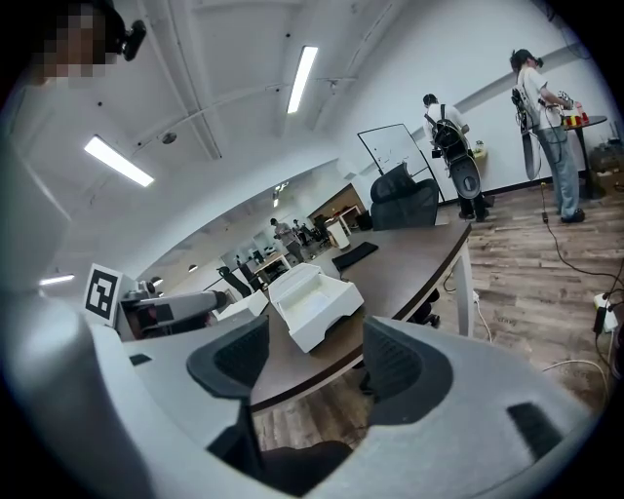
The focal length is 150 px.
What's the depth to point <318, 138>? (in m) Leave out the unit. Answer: 3.48
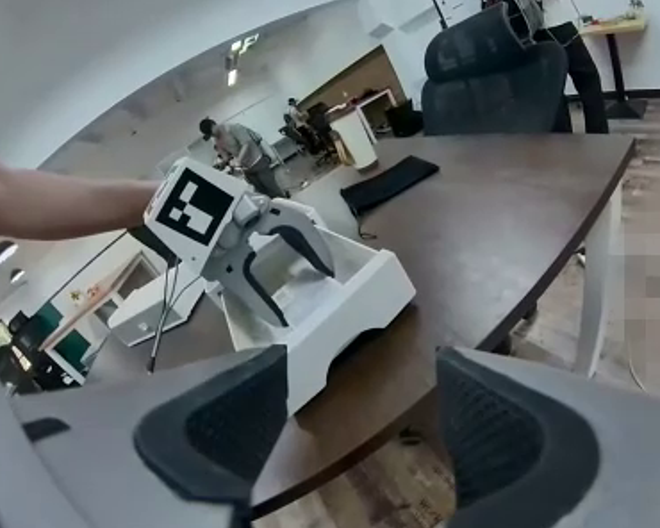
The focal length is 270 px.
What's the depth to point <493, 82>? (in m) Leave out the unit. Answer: 0.52
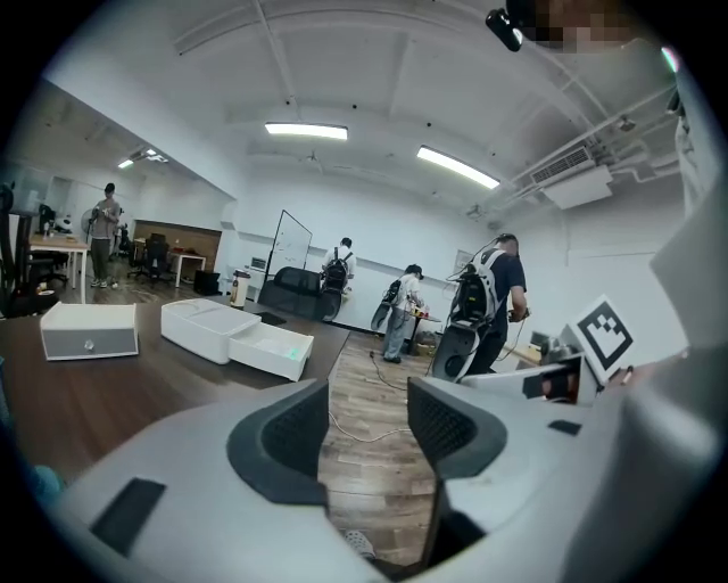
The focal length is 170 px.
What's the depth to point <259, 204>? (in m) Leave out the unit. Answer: 3.13
